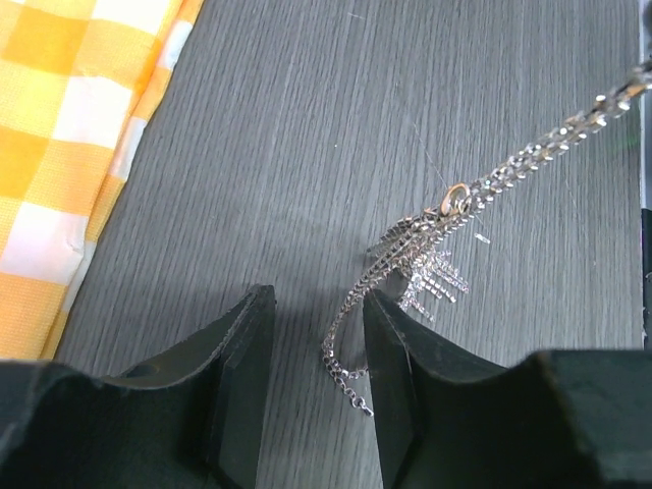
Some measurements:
pixel (322, 186) vs pixel (543, 70), which is further away
Answer in a sentence. -> As for pixel (322, 186) and pixel (543, 70), the farther away is pixel (543, 70).
pixel (635, 296) vs pixel (249, 375), which is further away
Answer in a sentence. -> As for pixel (635, 296) and pixel (249, 375), the farther away is pixel (635, 296).
pixel (354, 469) vs pixel (538, 68), which is further away
Answer in a sentence. -> As for pixel (354, 469) and pixel (538, 68), the farther away is pixel (538, 68).
In this picture, how far from the camera is pixel (6, 163)? Answer in a sentence. -> Pixel (6, 163) is at a depth of 0.139 m.
